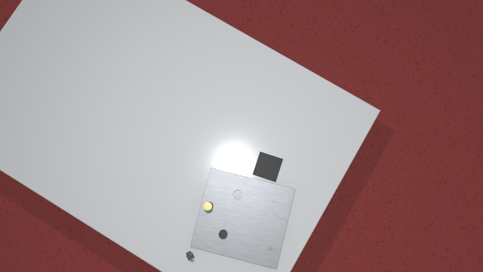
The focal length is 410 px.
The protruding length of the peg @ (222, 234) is 1.1 cm.
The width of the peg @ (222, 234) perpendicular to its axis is 2.0 cm.
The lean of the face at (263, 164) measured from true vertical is 90 deg.
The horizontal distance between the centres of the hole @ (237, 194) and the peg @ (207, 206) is 7.2 cm.
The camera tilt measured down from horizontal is 82 deg.
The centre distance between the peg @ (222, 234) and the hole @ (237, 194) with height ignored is 9.8 cm.
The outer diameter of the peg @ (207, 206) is 1.9 cm.
